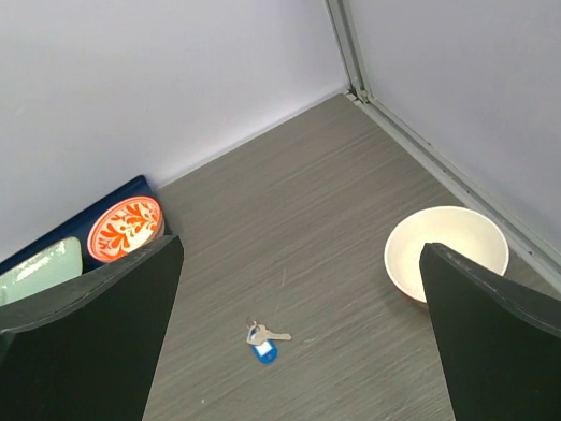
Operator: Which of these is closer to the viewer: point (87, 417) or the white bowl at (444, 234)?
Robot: point (87, 417)
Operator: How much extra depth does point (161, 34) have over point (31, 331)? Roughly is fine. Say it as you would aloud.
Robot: fifty-seven centimetres
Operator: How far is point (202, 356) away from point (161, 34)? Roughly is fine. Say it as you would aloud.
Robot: forty-seven centimetres
